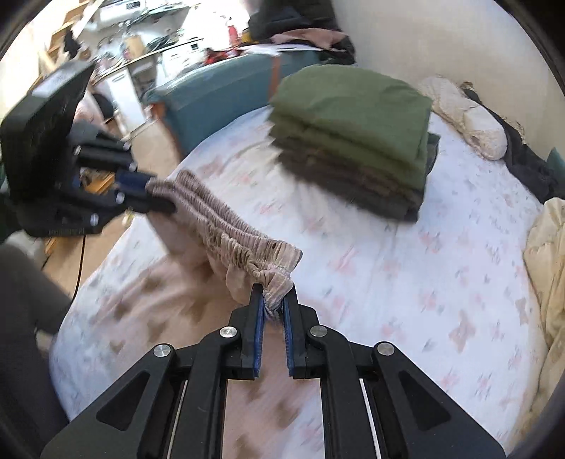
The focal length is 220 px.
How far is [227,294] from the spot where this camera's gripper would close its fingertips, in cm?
19.4

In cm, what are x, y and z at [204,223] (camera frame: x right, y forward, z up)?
(-5.6, 16.9, 1.0)

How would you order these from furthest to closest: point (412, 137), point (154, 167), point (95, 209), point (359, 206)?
point (154, 167) > point (359, 206) > point (412, 137) > point (95, 209)

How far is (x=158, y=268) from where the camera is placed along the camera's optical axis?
0.341m

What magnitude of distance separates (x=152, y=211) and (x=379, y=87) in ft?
1.307

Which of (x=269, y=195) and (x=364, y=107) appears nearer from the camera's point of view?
(x=364, y=107)

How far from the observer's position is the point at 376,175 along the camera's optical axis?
316mm

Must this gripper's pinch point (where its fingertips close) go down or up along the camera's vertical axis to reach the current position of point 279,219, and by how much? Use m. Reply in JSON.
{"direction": "up", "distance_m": 0.065}

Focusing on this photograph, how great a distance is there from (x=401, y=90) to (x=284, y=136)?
24.2cm

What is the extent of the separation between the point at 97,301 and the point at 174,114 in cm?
43.9

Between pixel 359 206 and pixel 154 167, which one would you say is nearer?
pixel 359 206

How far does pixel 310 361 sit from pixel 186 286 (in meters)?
0.294

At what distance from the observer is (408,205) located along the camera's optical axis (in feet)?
1.042

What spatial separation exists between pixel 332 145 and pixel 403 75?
3.762 feet

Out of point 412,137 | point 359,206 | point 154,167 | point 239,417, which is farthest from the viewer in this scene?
point 154,167

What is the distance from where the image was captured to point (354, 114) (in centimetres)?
28.2

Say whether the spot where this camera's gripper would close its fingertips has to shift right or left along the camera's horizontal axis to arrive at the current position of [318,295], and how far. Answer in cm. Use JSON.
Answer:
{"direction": "right", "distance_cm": 6.1}

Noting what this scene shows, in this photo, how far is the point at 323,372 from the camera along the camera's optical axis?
6.4 centimetres

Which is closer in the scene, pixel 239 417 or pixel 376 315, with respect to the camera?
pixel 239 417

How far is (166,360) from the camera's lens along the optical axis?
0.062 meters

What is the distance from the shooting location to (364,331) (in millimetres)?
254

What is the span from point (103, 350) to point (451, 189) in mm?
798

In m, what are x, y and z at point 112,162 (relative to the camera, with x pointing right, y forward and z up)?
(-0.155, 0.158, 0.071)

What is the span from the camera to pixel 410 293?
27.5 cm

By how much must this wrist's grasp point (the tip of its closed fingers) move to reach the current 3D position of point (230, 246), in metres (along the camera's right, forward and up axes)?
(-0.033, 0.027, 0.029)

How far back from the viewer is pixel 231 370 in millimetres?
67

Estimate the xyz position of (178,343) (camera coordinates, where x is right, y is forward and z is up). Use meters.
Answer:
(-0.138, 0.267, -0.155)
